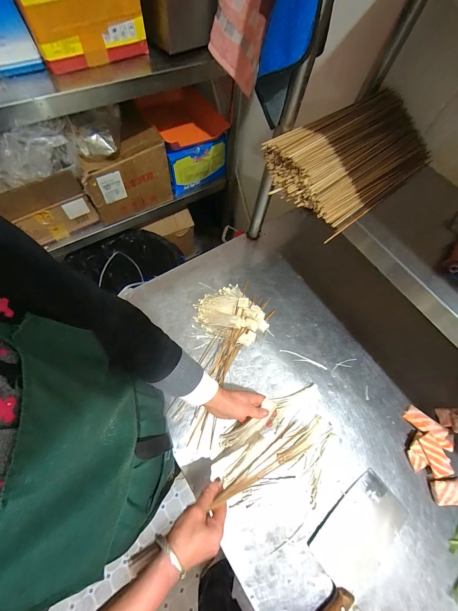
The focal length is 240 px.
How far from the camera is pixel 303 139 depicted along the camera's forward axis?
44.1 centimetres

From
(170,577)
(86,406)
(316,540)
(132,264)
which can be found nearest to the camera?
(86,406)

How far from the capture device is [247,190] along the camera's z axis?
1.168 m

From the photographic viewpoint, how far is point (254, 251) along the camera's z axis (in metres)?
0.759

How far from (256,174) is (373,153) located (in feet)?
2.176

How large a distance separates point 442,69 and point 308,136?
28.8 cm

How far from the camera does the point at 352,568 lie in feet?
1.504

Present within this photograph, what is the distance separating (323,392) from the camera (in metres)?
0.591

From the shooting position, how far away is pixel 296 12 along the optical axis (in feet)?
1.013

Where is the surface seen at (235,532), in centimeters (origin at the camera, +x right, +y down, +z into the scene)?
(1.2, 45.1, 46.9)

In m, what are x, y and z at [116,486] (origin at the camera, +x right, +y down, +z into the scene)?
(-0.133, 0.215, 0.281)

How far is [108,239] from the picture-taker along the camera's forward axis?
3.392 ft

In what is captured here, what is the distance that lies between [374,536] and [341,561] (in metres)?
0.088

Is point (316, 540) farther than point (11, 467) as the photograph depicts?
Yes

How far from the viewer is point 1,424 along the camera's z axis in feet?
0.606

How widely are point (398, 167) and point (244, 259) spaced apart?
417 millimetres

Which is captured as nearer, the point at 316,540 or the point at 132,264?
the point at 316,540

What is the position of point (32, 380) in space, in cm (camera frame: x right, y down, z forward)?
(-16.6, 6.4, 20.0)

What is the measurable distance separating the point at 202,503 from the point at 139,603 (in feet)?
0.391

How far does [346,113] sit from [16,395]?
26.82 inches

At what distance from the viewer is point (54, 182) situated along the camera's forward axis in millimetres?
728

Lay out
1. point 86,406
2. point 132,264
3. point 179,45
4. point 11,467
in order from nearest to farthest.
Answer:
point 11,467
point 86,406
point 179,45
point 132,264

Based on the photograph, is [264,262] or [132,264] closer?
[264,262]
